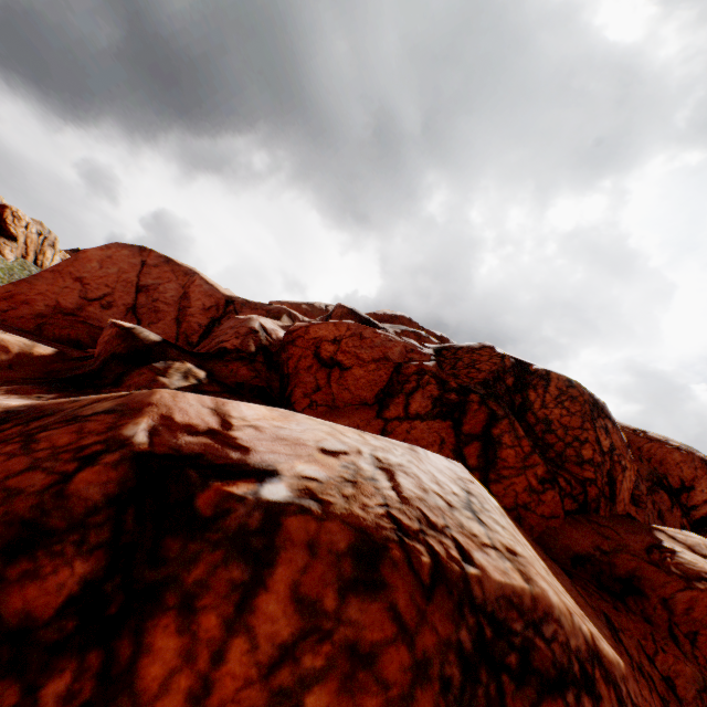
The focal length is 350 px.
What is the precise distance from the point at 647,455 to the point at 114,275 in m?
38.6

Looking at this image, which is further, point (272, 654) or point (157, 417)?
point (157, 417)

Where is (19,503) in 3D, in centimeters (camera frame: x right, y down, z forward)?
(-323, 145, 342)

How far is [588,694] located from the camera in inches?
177

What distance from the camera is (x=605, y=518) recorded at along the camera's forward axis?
522 inches

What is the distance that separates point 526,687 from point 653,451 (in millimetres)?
25704

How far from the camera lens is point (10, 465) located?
12.6 ft

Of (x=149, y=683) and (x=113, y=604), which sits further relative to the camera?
(x=113, y=604)

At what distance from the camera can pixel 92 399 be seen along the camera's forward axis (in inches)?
221

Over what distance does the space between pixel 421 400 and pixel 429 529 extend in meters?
9.58

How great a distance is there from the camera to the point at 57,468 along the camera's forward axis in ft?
12.4

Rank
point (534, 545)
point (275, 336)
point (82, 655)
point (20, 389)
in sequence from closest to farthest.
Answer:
1. point (82, 655)
2. point (534, 545)
3. point (20, 389)
4. point (275, 336)

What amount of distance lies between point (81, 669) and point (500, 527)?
566 centimetres

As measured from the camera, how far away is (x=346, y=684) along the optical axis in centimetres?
310

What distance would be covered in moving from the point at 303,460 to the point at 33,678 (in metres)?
3.15

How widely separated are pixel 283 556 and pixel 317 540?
1.21 feet

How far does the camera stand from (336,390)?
14.8 m

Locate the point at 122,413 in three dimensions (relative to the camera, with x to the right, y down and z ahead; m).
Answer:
(-3.17, 0.82, 4.84)

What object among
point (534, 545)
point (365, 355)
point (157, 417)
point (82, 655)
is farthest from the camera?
point (365, 355)

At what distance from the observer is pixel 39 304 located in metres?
23.5

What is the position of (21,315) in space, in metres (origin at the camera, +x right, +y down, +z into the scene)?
(-21.45, -2.46, 22.84)

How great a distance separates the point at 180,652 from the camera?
10.6ft

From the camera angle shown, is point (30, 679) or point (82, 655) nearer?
point (30, 679)
